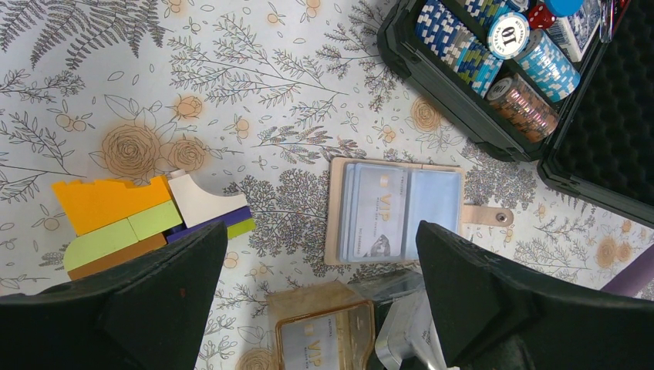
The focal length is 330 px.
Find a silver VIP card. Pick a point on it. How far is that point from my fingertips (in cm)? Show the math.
Where the fingertips would meet: at (323, 230), depth ≈ 14.9 cm
Silver VIP card: at (380, 180), depth ≈ 33.5 cm
Forward = object depth − fingertip depth = 33.5 − 14.9 = 18.6 cm
Right of the fingertips ≈ 5.5 cm
Down from the fingertips ≈ -2.7 cm
Straight-line distance = √(forward² + right² + down²) = √(18.6² + 5.5² + (-2.7)²) = 19.6 cm
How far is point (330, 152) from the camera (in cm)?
31.6
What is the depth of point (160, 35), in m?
0.259
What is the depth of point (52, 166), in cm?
24.1
